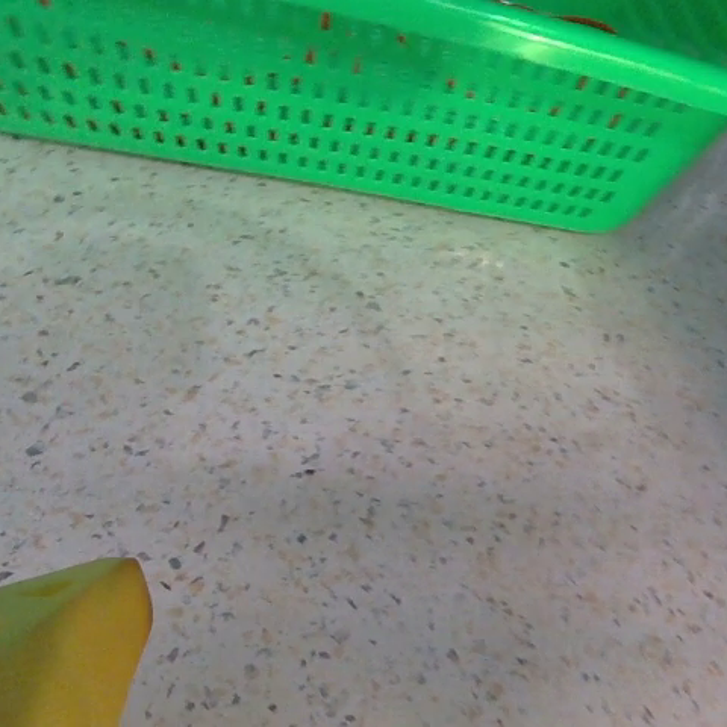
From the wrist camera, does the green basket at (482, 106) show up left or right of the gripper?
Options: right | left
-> right
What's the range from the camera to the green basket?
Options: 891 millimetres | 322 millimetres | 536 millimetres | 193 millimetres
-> 193 millimetres
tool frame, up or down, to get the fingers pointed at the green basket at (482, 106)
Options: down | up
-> up
